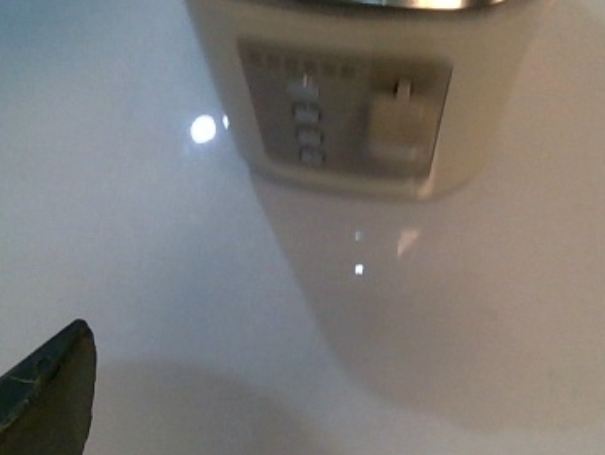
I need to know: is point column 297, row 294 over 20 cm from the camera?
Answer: Yes
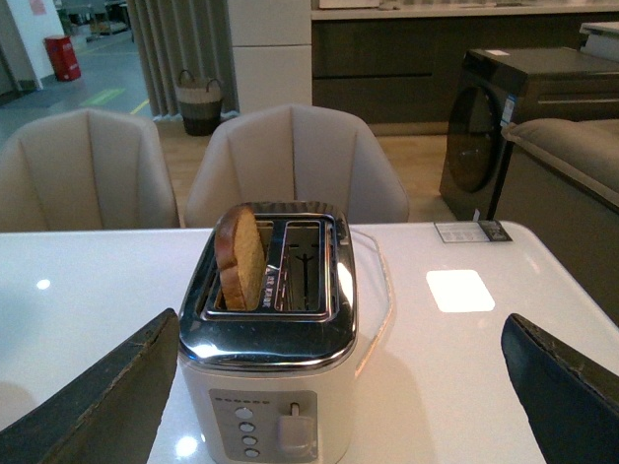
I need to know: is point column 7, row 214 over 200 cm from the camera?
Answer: No
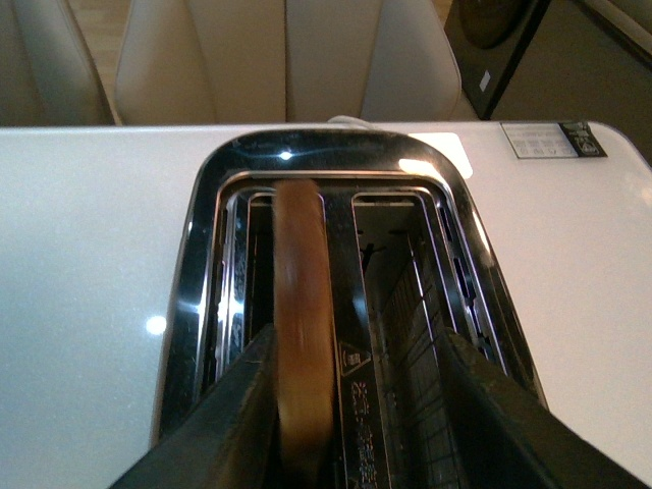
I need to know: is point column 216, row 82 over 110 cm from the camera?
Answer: No
